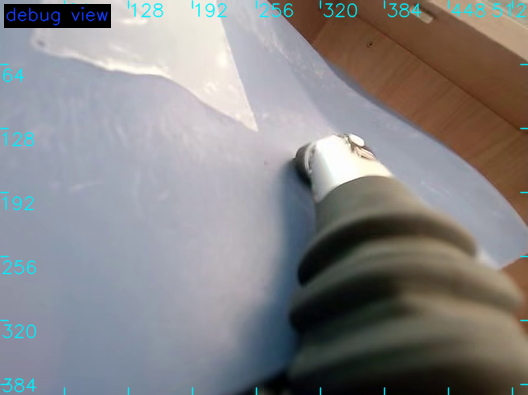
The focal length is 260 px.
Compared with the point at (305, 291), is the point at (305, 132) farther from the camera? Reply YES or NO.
YES

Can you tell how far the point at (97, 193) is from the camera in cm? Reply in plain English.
The point at (97, 193) lies at roughly 7.0 cm from the camera.

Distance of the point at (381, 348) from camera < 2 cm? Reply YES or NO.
NO

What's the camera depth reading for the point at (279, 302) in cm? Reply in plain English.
Measured from the camera, the point at (279, 302) is 7.6 cm away.

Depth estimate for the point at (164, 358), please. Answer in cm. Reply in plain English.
The point at (164, 358) is at a depth of 5.7 cm.

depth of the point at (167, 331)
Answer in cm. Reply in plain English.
By my estimate, the point at (167, 331) is 6.0 cm from the camera.

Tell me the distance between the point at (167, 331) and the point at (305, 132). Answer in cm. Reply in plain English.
The point at (167, 331) and the point at (305, 132) are 10.8 cm apart.

